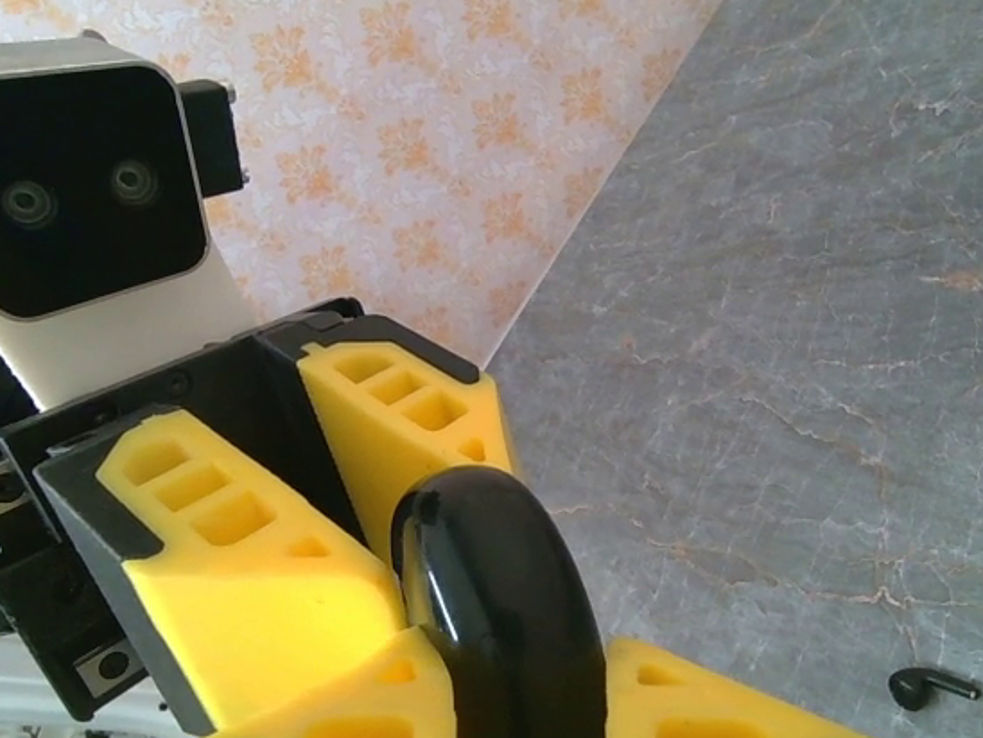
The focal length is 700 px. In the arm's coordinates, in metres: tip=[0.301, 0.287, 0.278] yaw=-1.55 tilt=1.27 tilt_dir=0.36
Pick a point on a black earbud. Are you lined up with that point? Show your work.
Black earbud: pixel (913, 685)
Spot straight below the gripper: (539, 674)
Gap right in the picture ≈ -0.043 m, after correcting for the viewing angle (in raw pixels, the point is right of the landing spot)
Gap up in the picture ≈ 0.060 m
Picture right, in the arm's axes = (cos(yaw), sin(yaw)) = (cos(-1.55), sin(-1.55)) = (0.021, -1.000)
Picture up, in the arm's axes = (-sin(yaw), cos(yaw)) = (1.000, 0.021)
Move = gap right × picture right + gap up × picture up = -0.043 × (0.021, -1.000) + 0.060 × (1.000, 0.021) = (0.059, 0.044) m
Goal = tip + move = (0.301, 0.287) + (0.059, 0.044) = (0.360, 0.331) m
Length of the move = √(0.059² + 0.044²) = 0.074 m
Lined up (within 0.02 m)? 0.074 ≥ 0.02, so no
